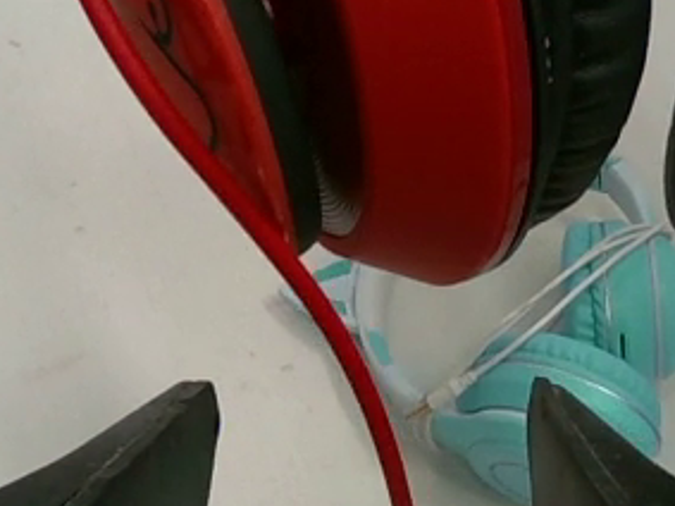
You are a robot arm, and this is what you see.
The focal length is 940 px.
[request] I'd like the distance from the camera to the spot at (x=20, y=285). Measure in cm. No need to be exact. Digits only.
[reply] 49
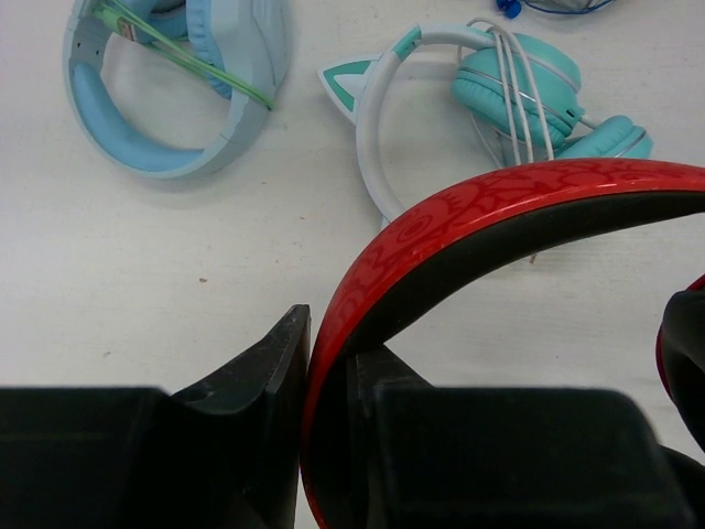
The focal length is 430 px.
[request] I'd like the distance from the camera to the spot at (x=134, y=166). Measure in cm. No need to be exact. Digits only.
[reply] 36
